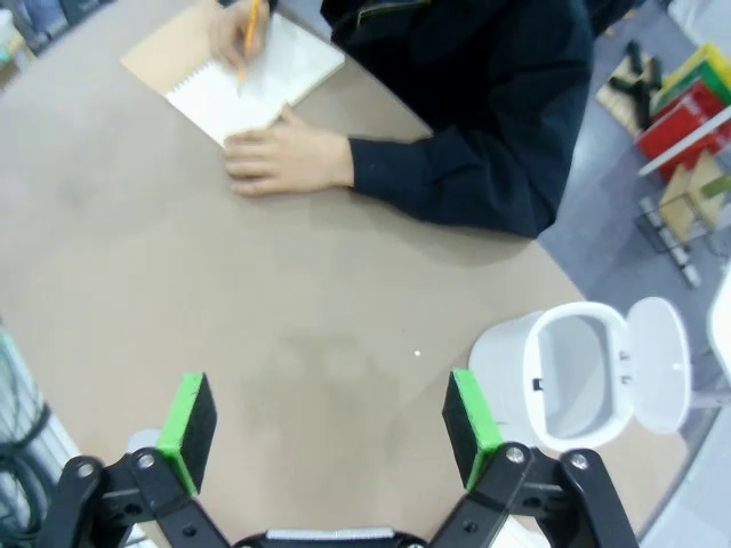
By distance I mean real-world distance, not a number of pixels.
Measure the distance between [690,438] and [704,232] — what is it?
0.96 meters

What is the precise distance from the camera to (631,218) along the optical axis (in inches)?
62.82

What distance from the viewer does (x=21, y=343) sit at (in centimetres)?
39.4

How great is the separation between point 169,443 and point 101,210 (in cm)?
45.8

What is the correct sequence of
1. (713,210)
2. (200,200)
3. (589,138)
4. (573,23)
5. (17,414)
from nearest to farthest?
(573,23) < (200,200) < (17,414) < (713,210) < (589,138)

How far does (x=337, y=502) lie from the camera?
0.41m

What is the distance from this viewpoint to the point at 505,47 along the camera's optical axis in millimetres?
399

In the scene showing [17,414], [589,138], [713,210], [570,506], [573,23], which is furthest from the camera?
[589,138]

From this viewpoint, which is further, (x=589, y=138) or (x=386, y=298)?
(x=589, y=138)

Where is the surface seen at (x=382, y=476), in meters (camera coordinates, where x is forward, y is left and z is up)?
(0.421, -0.017, -0.210)

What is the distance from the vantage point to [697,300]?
1.56 metres

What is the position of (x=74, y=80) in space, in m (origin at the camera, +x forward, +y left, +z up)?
(0.470, 0.448, 0.313)

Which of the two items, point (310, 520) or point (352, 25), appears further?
point (352, 25)

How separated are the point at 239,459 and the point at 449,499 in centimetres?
23.8

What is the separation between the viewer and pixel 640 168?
5.460ft

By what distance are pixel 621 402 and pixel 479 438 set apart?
1.053 feet

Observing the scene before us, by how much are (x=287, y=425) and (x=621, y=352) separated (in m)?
0.35

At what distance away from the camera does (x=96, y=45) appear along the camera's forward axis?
0.49 meters

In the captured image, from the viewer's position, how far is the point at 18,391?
501 millimetres

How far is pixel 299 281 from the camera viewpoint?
0.45 metres

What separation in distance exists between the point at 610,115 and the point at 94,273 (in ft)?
7.13

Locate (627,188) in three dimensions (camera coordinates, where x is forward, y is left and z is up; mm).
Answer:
(1626, -1209, 441)

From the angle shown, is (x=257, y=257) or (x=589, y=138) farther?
(x=589, y=138)
